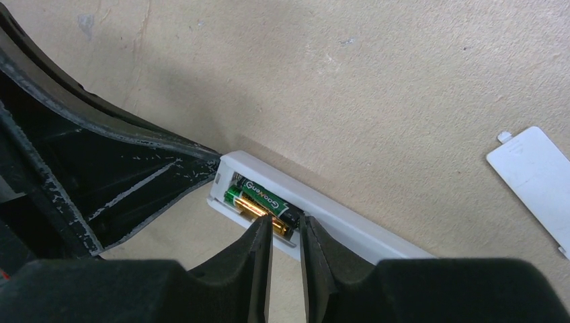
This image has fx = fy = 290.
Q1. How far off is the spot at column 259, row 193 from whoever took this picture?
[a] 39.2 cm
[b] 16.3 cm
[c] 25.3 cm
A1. b

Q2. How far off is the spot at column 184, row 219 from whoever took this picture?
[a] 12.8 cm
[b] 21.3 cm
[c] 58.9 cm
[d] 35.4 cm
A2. b

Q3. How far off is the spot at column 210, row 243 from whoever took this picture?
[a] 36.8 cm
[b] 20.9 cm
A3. b

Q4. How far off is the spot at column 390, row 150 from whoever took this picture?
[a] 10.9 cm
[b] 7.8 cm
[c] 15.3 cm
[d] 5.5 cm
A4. c

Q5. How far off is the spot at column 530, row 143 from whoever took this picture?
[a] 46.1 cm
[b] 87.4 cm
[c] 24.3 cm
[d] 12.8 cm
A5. d

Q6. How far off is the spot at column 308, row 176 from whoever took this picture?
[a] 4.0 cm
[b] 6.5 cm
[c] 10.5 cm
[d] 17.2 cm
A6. d

